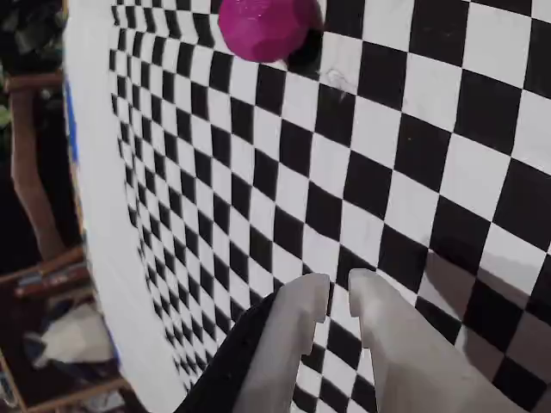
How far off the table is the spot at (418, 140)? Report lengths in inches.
0.0
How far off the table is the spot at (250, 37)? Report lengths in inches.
1.1
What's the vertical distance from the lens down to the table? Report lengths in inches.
4.6
